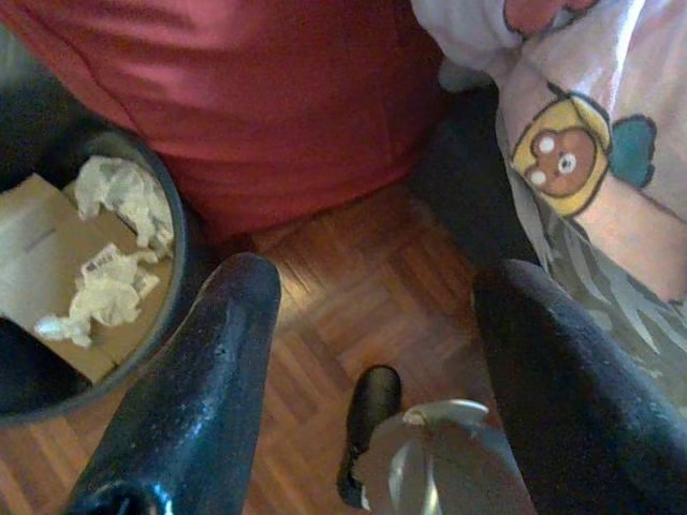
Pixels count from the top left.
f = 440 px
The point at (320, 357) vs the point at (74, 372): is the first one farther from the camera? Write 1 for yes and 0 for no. 1
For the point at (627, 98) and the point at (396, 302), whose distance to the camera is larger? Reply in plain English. The point at (396, 302) is the farther one.
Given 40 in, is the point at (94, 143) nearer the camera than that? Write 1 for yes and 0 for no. 1
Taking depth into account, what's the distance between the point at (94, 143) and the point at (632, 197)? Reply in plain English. Close to 20.0 in.
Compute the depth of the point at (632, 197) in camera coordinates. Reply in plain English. Looks like 11.3 in.
